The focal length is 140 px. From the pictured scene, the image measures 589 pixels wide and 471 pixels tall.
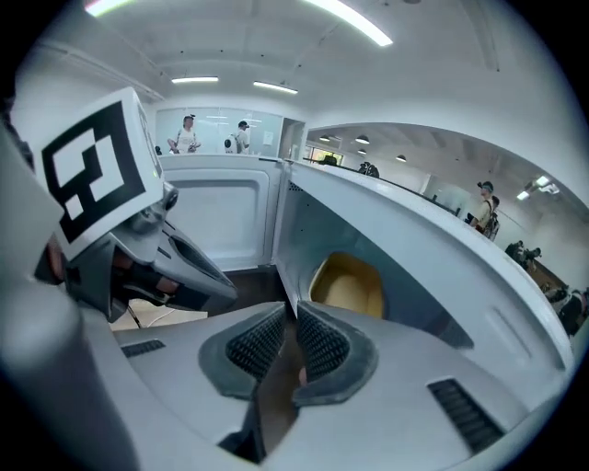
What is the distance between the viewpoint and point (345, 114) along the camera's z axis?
2833 millimetres

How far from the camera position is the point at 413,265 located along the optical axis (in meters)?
0.061

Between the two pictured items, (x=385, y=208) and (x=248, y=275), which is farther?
(x=248, y=275)

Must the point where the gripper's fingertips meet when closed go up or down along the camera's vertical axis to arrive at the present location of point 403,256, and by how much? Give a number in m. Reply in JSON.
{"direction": "up", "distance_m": 0.039}

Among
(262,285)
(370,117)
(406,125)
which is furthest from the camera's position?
(370,117)

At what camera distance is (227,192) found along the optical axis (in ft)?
0.690

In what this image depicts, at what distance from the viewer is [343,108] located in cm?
281.3

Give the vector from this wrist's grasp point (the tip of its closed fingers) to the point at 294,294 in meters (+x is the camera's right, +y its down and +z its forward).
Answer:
(0.009, 0.063, 0.135)

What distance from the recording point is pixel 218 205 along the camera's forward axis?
216 mm

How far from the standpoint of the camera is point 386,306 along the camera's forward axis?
23.9 centimetres

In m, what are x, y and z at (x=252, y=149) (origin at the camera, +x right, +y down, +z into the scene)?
(-1.410, -2.817, 4.241)

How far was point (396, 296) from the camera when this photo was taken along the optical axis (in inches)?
10.05

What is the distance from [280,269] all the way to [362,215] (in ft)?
0.779

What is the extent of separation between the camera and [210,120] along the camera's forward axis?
3137 mm

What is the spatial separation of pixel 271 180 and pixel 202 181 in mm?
108

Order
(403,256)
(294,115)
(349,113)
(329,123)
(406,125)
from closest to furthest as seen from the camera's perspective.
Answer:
(403,256) → (406,125) → (349,113) → (329,123) → (294,115)

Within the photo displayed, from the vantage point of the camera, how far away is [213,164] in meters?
0.174

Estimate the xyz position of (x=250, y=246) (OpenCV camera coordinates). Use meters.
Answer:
(-0.091, 0.032, 0.285)

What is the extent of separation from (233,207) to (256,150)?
507.7cm

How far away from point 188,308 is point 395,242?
0.521ft

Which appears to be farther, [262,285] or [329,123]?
[329,123]

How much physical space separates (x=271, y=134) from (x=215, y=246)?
208.38 inches

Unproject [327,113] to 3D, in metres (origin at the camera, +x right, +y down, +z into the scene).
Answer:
(1.014, -3.612, 3.423)

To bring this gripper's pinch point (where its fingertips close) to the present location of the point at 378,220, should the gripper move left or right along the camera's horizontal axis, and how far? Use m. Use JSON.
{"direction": "right", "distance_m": 0.061}

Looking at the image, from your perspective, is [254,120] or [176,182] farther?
[254,120]

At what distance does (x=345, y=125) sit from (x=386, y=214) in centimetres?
426.9

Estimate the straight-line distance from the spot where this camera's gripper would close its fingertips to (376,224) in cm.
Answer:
8.7
